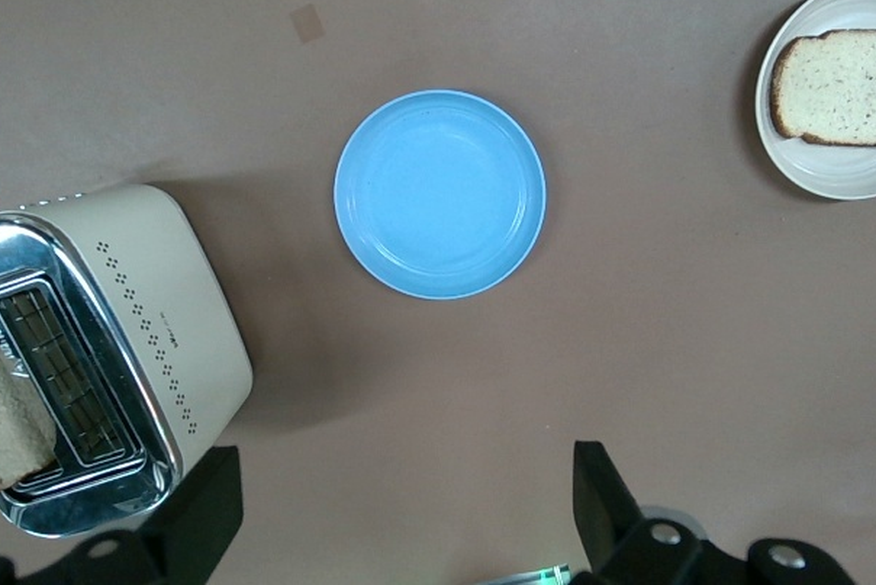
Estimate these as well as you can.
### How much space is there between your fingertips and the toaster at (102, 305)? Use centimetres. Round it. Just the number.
33

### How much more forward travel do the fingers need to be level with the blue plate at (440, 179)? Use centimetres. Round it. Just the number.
38

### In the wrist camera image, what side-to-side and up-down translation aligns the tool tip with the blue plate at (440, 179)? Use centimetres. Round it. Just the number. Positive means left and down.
[0, -9]

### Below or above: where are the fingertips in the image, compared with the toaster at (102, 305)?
below

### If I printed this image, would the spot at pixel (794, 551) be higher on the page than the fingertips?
no

